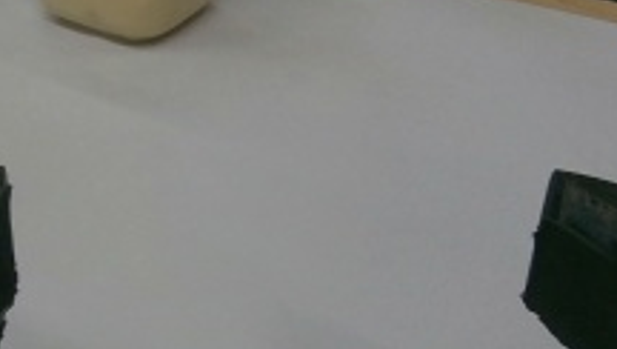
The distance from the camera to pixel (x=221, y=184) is 23.6 cm.
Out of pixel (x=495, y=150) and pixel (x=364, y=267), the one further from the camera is pixel (x=495, y=150).
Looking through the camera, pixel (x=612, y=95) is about 33.0 cm away.
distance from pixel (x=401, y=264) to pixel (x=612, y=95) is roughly 17.7 cm
